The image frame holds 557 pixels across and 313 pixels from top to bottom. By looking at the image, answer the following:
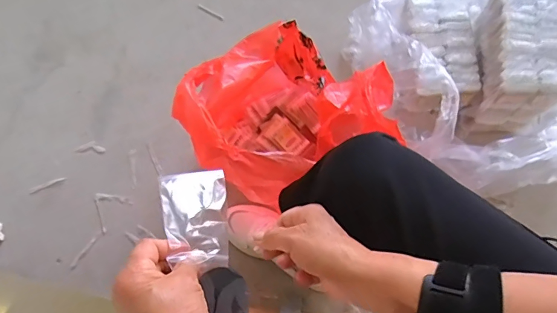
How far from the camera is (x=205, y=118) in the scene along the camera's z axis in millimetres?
623

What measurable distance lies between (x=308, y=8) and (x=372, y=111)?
1.462 ft

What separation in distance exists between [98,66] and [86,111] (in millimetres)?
113

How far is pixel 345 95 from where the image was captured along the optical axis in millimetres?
703

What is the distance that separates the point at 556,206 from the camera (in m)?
0.77

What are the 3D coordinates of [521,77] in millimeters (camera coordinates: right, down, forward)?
(384, -124, 651)

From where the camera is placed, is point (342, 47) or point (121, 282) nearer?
point (121, 282)

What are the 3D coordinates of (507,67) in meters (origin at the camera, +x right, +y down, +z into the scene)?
(0.367, -0.143, 0.661)

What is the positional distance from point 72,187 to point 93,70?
272 millimetres

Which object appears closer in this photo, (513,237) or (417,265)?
(417,265)

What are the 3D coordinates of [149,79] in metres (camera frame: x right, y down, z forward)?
(-0.301, -0.180, 0.961)

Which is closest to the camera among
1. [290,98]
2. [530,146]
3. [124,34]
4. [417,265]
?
[417,265]

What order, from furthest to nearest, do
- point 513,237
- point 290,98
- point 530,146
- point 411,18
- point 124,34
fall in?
point 124,34, point 290,98, point 411,18, point 530,146, point 513,237

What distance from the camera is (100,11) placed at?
100.1 cm

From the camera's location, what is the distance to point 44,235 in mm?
896

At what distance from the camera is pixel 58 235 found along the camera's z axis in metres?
0.90

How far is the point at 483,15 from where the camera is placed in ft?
2.46

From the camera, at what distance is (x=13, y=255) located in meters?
0.87

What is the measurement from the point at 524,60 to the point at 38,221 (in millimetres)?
991

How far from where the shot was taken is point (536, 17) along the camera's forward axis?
26.33 inches

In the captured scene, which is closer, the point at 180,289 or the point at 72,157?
the point at 180,289

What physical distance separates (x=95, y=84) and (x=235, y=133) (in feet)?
1.19

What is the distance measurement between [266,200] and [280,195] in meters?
0.06
